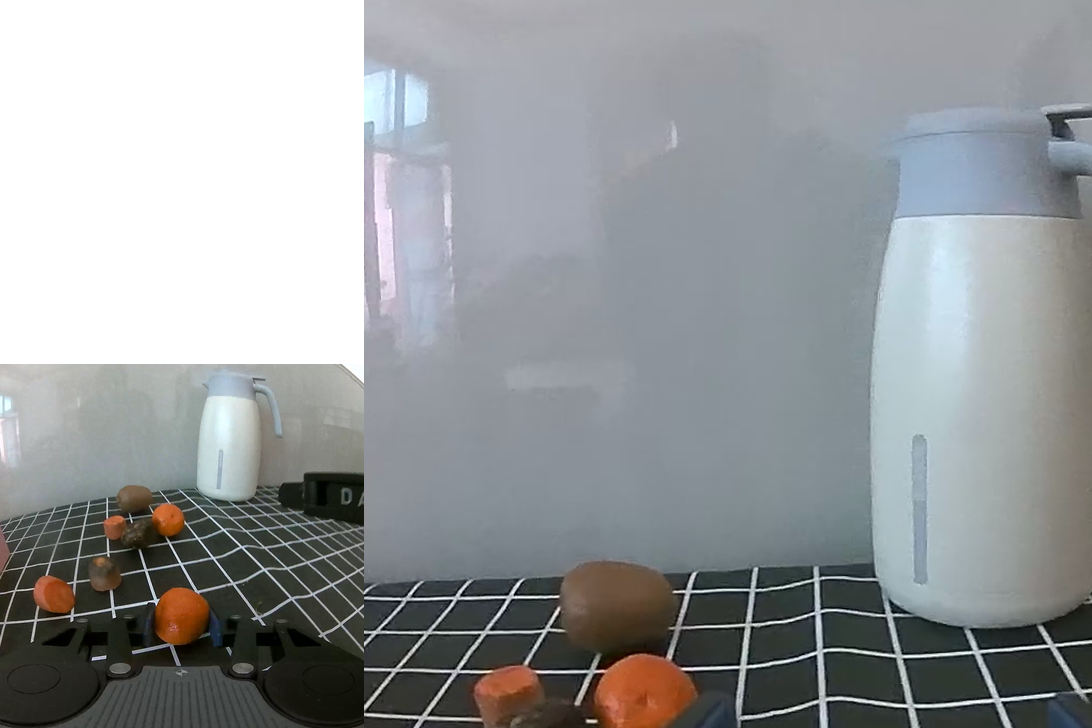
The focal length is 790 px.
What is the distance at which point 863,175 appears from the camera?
1.610ft

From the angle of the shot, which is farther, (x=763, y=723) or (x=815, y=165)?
(x=815, y=165)

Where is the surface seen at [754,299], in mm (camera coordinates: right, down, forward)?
(16, -40, 505)

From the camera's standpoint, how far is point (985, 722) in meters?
0.29

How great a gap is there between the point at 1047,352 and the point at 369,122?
0.48 meters

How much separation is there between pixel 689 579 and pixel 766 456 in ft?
0.30

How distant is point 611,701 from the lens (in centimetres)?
29.0

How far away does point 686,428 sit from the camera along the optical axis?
0.52 metres

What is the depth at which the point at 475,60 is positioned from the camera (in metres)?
0.52

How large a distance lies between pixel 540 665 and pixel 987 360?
27.1 centimetres

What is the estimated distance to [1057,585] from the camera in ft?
1.22

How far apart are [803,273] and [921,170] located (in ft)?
0.43

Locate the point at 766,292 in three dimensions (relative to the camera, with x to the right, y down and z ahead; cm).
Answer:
(2.3, -4.5, 50.4)

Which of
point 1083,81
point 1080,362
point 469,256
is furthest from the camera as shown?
point 469,256

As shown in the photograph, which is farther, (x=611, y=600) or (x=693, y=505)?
(x=693, y=505)

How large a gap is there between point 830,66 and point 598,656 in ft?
1.23

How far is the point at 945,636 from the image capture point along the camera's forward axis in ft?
1.23

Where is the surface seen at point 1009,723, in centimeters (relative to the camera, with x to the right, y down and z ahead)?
(11.3, 14.7, 29.0)

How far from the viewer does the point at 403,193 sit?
0.53 m

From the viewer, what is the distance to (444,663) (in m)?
0.39

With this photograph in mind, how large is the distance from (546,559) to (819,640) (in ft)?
0.76

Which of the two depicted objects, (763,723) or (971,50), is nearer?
(763,723)

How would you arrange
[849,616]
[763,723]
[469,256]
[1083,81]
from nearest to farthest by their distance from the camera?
[763,723] → [849,616] → [1083,81] → [469,256]
